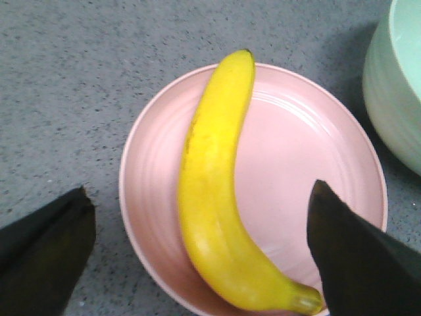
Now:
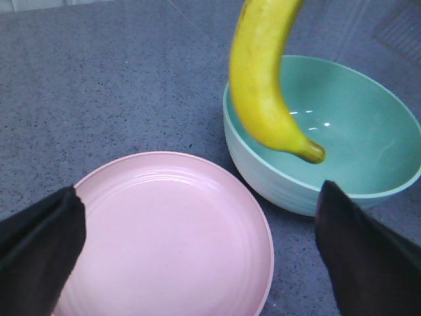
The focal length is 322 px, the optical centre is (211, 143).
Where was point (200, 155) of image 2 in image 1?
[313, 80]
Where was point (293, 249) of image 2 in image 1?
[409, 218]
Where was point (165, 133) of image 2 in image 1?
[272, 45]
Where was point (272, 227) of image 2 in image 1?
[388, 188]
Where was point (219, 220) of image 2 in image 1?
[329, 168]
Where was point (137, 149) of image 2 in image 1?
hidden
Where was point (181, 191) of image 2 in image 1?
[287, 125]
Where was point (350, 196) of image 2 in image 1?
out of view
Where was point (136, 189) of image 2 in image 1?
hidden
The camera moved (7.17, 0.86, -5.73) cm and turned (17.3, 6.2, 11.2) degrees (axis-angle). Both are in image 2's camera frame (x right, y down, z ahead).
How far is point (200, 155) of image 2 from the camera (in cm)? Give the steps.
Same point in image 1: (313, 80)
Lens distortion: small
Corrected for the turn = (313, 80) rotated by (-17.3, -6.2, -11.2) degrees = (270, 164)
Disparity in x = 270 - 200 = 70 px
Pixels from centre = 270 - 211 = 59 px
Depth = (focal length * move right - pixels from centre * move ahead) / disparity = (322 * 7.17 - 59 * (-5.73)) / 70 = (2308.74 - (-338.07)) / 70 = 2646.81 / 70 = 37.8 cm
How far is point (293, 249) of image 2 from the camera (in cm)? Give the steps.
Same point in image 1: (409, 218)
Lens distortion: small
Corrected for the turn = (409, 218) rotated by (-17.3, -6.2, -11.2) degrees = (402, 282)
Disparity in x = 402 - 293 = 109 px
Pixels from centre = 402 - 211 = 191 px
Depth = (focal length * move right - pixels from centre * move ahead) / disparity = (322 * 7.17 - 191 * (-5.73)) / 109 = (2308.74 - (-1094.43)) / 109 = 3403.17 / 109 = 31.2 cm
